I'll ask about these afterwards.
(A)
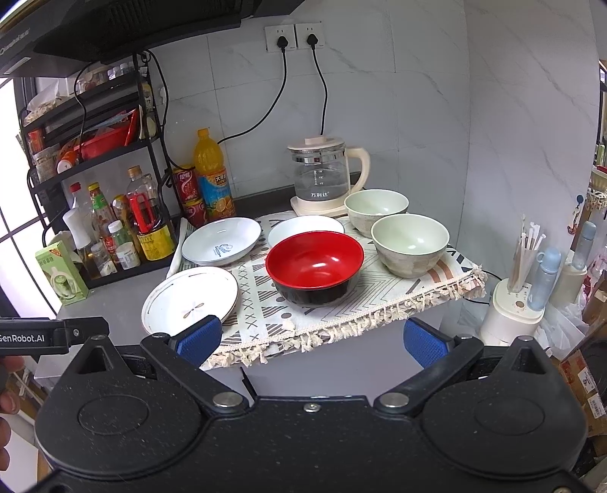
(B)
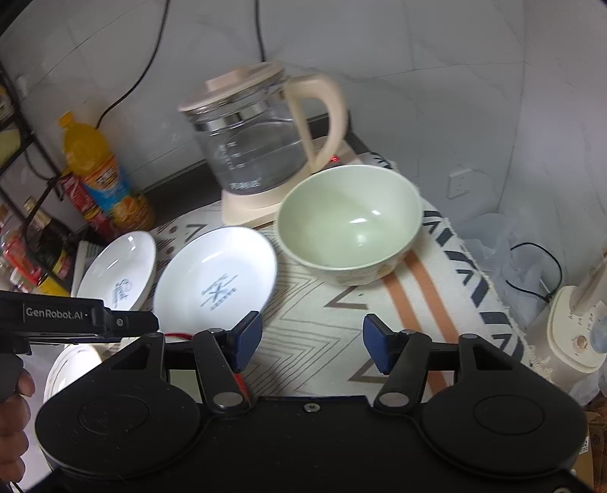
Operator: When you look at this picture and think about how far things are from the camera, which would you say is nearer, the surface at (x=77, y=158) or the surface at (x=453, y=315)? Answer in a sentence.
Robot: Weighing the surface at (x=77, y=158) against the surface at (x=453, y=315) for camera distance, the nearer is the surface at (x=453, y=315).
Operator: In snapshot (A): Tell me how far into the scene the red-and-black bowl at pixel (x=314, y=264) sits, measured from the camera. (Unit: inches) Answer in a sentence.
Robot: In camera coordinates, the red-and-black bowl at pixel (x=314, y=264) has a depth of 21.5 inches.
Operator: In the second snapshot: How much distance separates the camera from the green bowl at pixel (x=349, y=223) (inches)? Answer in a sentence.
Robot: The estimated depth of the green bowl at pixel (x=349, y=223) from the camera is 14.1 inches.
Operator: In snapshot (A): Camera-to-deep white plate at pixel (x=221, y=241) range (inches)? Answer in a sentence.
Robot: The range from the camera to the deep white plate at pixel (x=221, y=241) is 28.0 inches.
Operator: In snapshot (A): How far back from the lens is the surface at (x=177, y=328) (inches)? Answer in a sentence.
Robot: Looking through the camera, the surface at (x=177, y=328) is about 18.2 inches away.
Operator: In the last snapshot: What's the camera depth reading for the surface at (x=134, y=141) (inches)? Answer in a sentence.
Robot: The distance from the camera to the surface at (x=134, y=141) is 17.1 inches.
